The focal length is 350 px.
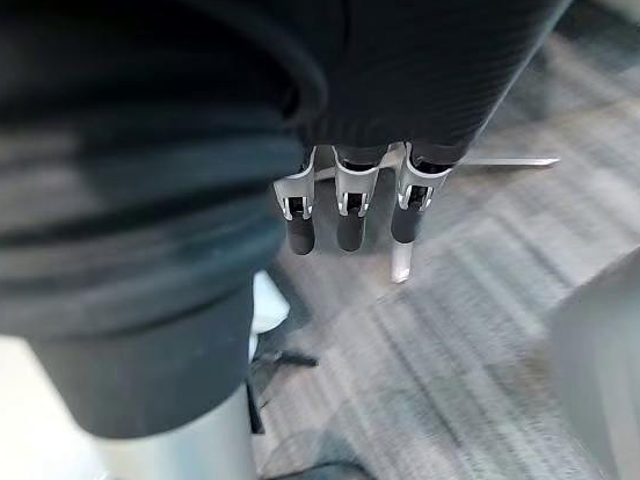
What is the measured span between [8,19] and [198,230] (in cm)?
3.0

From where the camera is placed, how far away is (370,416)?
586 mm

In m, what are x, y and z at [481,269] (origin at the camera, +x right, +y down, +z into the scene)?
(0.273, 0.051, 0.586)

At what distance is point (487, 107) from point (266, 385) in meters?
0.72

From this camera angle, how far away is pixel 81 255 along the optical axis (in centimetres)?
4.8

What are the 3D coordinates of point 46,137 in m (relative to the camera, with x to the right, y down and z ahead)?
(-0.031, -0.012, 0.042)

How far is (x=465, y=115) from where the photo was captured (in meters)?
0.09

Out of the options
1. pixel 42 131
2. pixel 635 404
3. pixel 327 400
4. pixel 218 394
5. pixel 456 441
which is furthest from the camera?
pixel 327 400

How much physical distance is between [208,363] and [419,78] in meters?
0.07

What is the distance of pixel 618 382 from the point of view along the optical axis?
0.16 meters

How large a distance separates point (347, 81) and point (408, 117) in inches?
0.83

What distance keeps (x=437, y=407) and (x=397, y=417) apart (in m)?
0.07

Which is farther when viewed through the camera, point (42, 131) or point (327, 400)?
point (327, 400)

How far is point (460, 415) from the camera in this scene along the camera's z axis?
0.52m

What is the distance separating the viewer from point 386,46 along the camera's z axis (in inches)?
2.34

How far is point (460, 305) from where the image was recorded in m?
0.58

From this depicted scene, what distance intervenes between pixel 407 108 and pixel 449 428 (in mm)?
579

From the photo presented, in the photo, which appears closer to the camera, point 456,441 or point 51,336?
point 51,336

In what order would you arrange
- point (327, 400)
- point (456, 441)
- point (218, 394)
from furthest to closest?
point (327, 400), point (456, 441), point (218, 394)

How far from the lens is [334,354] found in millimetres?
660

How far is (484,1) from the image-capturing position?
0.184ft

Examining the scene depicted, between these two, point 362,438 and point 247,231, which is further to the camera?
point 362,438

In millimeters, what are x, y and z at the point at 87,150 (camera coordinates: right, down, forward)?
(-28, -11, 44)
